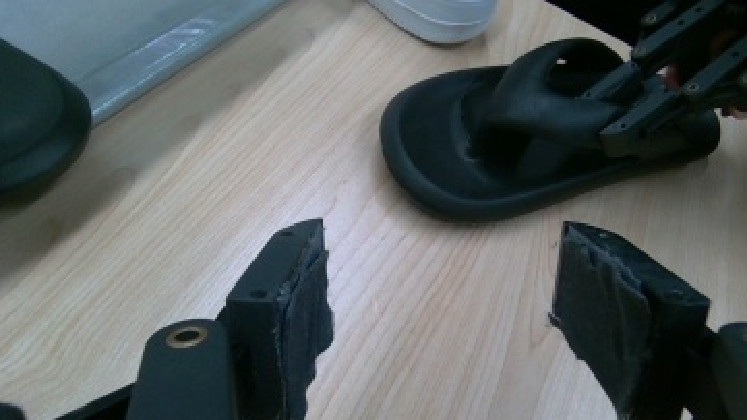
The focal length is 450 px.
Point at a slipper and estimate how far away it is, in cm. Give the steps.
Location: (489, 129)
Opposite edges: (526, 55), (568, 198)
Apparent size = sqrt((568 - 526)**2 + (198 - 55)**2) = 149 px
Real size ~ 9.0 cm
Distance = focal length * real size / apparent size = 450 * 9.0 / 149 = 27.2 cm
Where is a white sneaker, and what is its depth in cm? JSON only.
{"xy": [447, 21], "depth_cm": 32.7}
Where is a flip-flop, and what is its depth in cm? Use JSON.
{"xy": [23, 108], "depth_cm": 18.6}
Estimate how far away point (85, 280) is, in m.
0.192
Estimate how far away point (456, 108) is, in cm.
28.8
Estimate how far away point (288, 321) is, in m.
0.077
